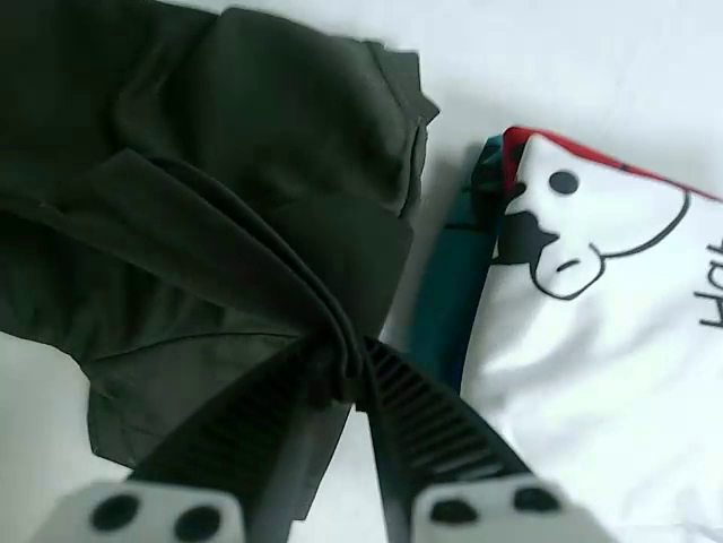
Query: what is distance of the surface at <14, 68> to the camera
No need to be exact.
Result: about 9 in
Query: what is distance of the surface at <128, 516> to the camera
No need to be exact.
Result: about 3 in
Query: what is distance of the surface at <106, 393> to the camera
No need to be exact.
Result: about 9 in
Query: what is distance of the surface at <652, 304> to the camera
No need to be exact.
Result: about 8 in
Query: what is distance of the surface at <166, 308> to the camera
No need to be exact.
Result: about 9 in
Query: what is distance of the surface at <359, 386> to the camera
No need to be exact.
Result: about 5 in
